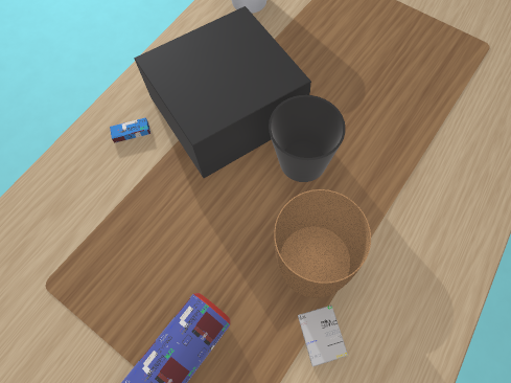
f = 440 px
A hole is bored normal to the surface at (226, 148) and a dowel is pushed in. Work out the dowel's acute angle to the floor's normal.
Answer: about 90 degrees
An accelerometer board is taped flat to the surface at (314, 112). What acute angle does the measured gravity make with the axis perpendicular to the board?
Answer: about 81 degrees
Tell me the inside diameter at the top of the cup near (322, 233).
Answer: about 3.8 inches
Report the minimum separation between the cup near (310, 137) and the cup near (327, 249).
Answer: about 1.7 inches
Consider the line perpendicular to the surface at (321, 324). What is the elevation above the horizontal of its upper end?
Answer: about 90 degrees
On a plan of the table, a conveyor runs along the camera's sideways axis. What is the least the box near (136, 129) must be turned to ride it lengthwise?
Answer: about 16 degrees
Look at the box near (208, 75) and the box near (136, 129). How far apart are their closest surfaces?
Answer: about 0.8 inches
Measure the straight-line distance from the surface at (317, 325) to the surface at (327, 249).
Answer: about 3.6 inches
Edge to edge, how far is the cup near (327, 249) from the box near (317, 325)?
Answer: about 0.4 inches
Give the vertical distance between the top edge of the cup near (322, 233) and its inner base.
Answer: about 4.0 inches
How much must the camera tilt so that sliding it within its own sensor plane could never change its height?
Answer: about 24 degrees
